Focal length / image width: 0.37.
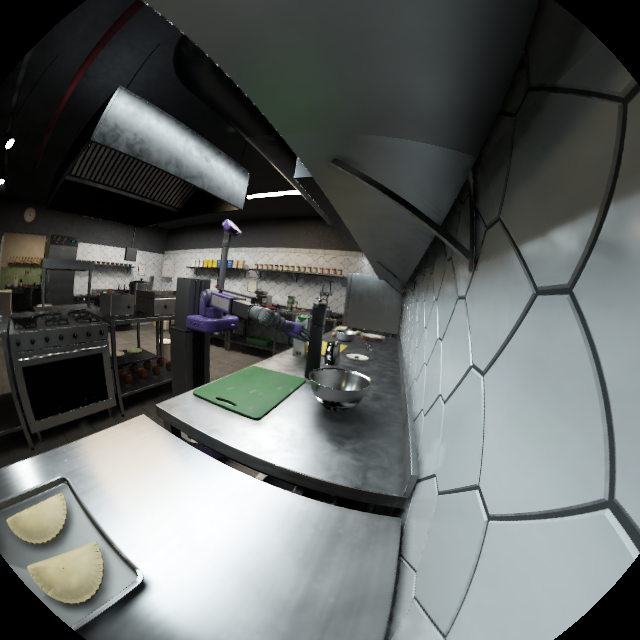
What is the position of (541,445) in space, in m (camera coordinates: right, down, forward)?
(0.132, 0.075, 0.084)

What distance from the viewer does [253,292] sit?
4835 mm

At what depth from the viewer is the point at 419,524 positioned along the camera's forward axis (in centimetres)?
23.6

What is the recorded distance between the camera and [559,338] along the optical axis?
9.1 cm

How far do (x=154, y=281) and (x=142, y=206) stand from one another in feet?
13.987

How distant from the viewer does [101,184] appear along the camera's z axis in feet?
3.444

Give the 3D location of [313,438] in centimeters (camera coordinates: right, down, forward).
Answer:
(-1.6, 29.4, 54.3)

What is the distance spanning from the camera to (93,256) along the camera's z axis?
359.4cm

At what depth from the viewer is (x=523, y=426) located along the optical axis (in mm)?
110

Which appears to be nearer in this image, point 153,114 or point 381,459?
point 381,459

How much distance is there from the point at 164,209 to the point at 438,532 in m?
2.992

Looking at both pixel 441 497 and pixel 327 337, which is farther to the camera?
pixel 327 337

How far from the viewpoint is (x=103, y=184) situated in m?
1.067

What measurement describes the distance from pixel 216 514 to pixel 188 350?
1.417 metres

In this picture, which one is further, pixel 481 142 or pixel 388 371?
pixel 388 371

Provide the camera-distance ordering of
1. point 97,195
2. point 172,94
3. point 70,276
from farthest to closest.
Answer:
point 70,276
point 97,195
point 172,94

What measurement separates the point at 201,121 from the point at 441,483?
2.681 m

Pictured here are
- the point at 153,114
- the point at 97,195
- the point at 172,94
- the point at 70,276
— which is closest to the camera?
the point at 153,114

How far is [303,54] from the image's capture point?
0.386ft

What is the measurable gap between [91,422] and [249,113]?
276.2 cm

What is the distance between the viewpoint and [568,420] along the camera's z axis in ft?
0.222

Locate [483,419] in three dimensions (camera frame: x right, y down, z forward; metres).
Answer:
(0.160, 0.097, 0.181)

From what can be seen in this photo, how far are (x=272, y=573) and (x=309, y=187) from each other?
133.1 centimetres
